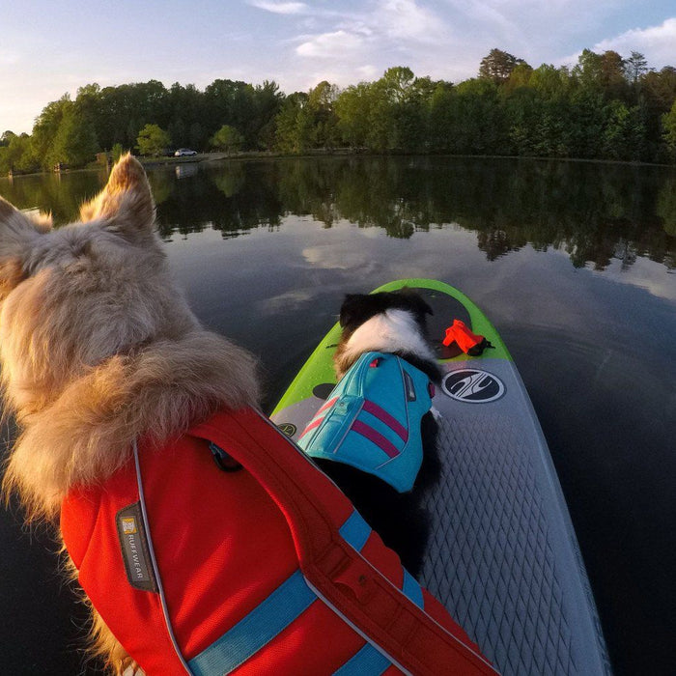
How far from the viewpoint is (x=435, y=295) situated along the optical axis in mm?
6629

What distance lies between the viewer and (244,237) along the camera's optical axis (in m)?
13.6

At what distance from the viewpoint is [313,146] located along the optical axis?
78250 mm

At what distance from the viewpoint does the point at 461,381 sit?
15.1 ft

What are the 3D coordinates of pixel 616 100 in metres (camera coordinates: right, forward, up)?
(35.41, 56.62, 30.13)

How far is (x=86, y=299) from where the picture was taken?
57.1 inches

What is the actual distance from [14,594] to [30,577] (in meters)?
0.17

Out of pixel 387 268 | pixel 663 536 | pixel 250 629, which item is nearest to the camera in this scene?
pixel 250 629

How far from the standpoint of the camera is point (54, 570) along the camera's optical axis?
3.60 metres

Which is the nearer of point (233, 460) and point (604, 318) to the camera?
point (233, 460)

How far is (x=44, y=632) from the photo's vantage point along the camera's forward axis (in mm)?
3135

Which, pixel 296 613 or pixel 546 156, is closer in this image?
pixel 296 613

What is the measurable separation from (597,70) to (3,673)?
83496 millimetres

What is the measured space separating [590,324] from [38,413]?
7.46 meters

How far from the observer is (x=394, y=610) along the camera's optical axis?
4.07 ft

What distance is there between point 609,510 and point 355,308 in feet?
9.15

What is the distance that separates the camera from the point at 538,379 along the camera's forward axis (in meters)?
5.63

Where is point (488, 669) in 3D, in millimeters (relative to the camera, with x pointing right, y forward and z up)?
(428, 1269, -944)

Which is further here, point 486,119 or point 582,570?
point 486,119

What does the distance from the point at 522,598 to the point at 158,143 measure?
81.2 meters

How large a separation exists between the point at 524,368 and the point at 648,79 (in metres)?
75.0

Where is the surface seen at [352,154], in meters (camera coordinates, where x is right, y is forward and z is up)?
(2.33, 69.31, 28.47)

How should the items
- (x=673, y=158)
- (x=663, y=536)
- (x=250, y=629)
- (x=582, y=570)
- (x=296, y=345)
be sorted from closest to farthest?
1. (x=250, y=629)
2. (x=582, y=570)
3. (x=663, y=536)
4. (x=296, y=345)
5. (x=673, y=158)
